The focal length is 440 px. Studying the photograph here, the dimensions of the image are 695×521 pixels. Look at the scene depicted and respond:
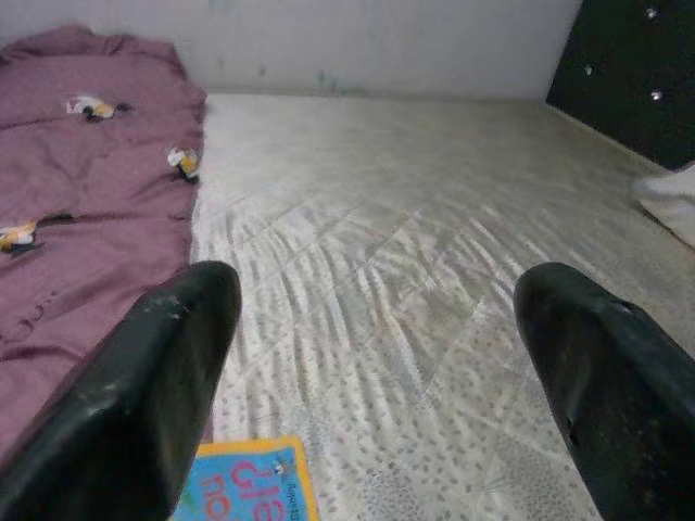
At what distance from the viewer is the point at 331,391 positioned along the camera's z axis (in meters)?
0.489

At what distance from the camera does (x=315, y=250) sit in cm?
69.9

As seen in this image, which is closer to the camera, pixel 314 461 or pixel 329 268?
pixel 314 461

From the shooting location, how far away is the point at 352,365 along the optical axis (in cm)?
52.2

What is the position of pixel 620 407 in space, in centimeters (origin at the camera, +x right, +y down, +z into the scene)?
(4.1, 2.2, 6.6)

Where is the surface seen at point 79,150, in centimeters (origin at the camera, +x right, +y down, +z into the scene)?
(-49.5, -20.0, 81.2)

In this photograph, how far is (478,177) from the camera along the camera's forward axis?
3.232ft

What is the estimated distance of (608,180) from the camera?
1.067 metres

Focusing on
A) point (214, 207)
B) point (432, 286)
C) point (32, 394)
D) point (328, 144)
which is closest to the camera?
point (32, 394)

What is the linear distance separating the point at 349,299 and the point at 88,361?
0.553 metres

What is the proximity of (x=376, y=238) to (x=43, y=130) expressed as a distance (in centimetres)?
67.5

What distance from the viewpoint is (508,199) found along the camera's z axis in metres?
0.919

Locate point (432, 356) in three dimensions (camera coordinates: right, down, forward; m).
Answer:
(0.103, 0.121, 0.547)

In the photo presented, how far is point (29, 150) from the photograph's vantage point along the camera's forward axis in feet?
2.610

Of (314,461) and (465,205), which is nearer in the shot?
(314,461)

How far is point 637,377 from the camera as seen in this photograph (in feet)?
0.204

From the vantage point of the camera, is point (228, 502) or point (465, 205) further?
point (465, 205)

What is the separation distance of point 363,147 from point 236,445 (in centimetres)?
78.5

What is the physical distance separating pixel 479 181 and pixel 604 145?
0.568 metres

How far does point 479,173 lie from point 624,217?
31.4 centimetres

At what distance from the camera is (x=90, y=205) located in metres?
0.687

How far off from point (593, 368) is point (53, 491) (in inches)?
3.06

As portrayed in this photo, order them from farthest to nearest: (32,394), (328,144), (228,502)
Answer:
(328,144) → (32,394) → (228,502)
